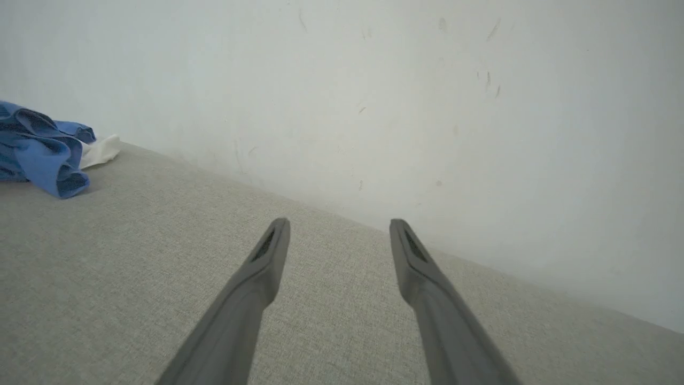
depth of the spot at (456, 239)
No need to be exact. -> 451 millimeters
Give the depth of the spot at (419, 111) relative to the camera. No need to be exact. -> 389 millimeters
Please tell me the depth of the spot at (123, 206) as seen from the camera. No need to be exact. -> 275 millimeters
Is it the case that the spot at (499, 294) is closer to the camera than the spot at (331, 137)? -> yes
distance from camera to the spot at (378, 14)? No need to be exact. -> 355 millimeters
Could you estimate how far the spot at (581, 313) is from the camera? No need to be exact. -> 274 millimeters
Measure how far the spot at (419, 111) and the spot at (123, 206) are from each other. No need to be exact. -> 389 millimeters
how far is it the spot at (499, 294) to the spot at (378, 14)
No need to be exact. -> 377 millimeters
